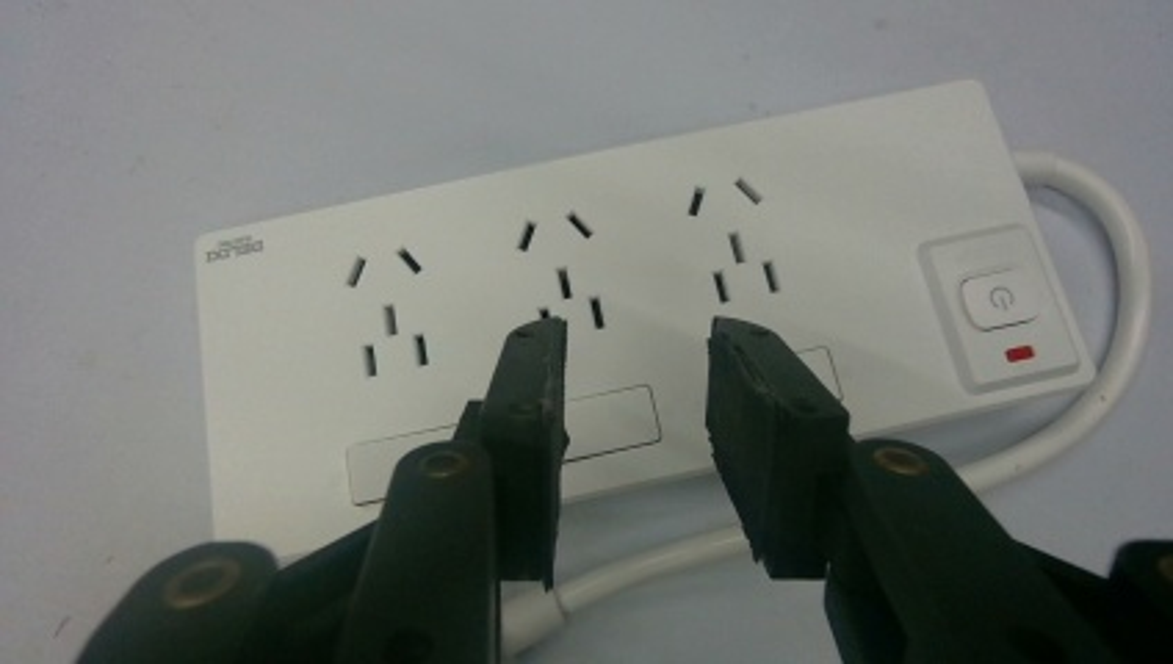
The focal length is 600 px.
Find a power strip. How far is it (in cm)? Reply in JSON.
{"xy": [828, 225], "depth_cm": 14.9}
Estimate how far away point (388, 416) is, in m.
0.14
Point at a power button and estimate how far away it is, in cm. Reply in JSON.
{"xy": [1000, 297], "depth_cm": 14.1}
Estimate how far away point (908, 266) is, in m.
0.15
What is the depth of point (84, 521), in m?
0.16
